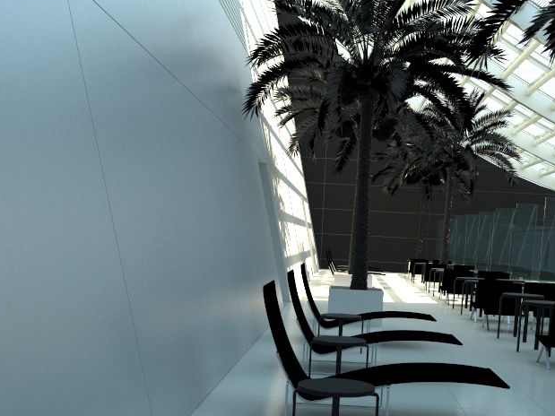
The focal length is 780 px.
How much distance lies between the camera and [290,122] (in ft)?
116

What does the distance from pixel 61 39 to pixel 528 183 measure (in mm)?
36014

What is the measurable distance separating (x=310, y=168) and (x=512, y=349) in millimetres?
28177

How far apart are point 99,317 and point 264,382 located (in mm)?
3686

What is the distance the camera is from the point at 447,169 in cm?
2763

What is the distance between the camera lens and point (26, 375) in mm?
3599

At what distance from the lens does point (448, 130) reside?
20914 mm

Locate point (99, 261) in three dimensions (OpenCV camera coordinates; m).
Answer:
(-1.12, 0.34, 5.01)

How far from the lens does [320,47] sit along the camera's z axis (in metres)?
14.2

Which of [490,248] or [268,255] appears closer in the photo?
[268,255]

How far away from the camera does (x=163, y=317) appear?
249 inches

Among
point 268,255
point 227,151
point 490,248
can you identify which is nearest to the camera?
point 227,151

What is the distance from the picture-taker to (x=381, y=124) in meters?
20.9

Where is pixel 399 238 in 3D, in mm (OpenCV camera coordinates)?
(6065, 1484, 39003)

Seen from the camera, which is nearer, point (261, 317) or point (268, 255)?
point (261, 317)

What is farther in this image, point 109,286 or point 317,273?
point 317,273

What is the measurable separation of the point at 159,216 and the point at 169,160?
42.3 inches

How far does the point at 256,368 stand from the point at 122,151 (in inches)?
150

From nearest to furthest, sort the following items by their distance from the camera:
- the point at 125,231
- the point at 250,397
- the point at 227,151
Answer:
the point at 125,231 < the point at 250,397 < the point at 227,151

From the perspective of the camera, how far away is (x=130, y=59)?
7029mm

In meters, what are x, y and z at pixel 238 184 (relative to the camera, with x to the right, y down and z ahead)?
(-0.62, -0.36, 12.75)

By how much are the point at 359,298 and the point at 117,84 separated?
8.52m

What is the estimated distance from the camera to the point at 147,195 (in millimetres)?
6633
